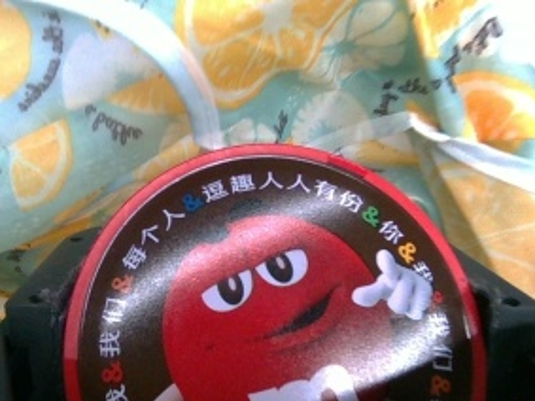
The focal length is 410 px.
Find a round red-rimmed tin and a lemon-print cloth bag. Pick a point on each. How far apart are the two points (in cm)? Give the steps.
Round red-rimmed tin: pixel (218, 320), depth: about 6.9 cm
Lemon-print cloth bag: pixel (25, 123), depth: about 12.8 cm
Gap in the image plane: about 7.6 cm
Depth gap = 12.8 - 6.9 = 5.9 cm
Distance = sqrt(gap in the image plane^2 + depth gap^2) = sqrt(7.6^2 + 5.9^2) = 9.6 cm
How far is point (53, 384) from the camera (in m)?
0.071
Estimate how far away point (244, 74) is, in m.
0.108
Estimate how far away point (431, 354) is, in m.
0.069
